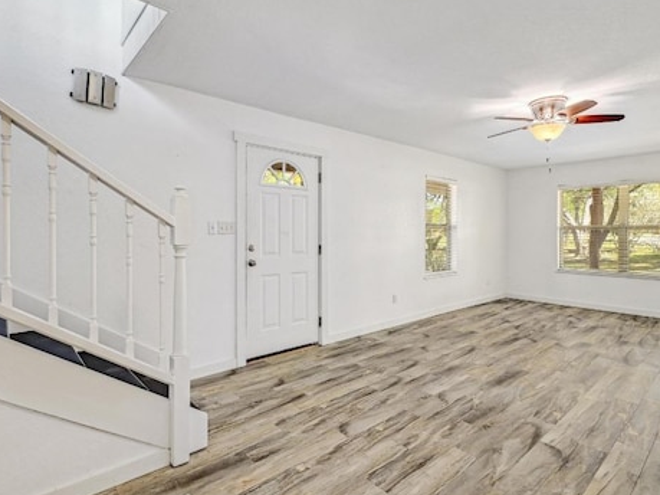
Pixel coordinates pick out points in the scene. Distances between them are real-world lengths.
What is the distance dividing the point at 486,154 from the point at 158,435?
17.5 ft

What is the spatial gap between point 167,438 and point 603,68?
3.72 meters

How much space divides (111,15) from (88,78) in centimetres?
55

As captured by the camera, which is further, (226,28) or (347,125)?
(347,125)

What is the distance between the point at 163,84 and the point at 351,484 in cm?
306

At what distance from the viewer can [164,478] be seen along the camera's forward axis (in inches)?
73.1

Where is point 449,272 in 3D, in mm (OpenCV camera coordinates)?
(1865, 380, 5608)

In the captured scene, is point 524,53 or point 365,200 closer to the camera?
point 524,53

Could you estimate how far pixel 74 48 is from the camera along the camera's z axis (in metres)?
2.41

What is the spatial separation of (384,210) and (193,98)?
2.63 meters

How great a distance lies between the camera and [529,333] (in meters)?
4.48

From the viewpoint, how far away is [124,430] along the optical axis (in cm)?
180

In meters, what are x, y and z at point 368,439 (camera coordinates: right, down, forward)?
(0.23, 1.16, 2.21)

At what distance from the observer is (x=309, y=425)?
2.35 metres

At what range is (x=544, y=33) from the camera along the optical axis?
2103mm

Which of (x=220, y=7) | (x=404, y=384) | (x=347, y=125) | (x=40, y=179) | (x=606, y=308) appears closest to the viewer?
(x=220, y=7)

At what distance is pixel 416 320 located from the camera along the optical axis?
506cm

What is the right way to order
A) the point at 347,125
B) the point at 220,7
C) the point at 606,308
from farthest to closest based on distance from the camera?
the point at 606,308 → the point at 347,125 → the point at 220,7

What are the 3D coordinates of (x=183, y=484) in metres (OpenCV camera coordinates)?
(-0.73, 1.17, 1.82)

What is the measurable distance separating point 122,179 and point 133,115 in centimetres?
50

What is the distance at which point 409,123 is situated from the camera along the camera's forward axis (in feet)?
12.7

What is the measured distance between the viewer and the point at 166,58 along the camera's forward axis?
2.40 m

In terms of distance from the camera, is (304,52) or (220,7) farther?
(304,52)
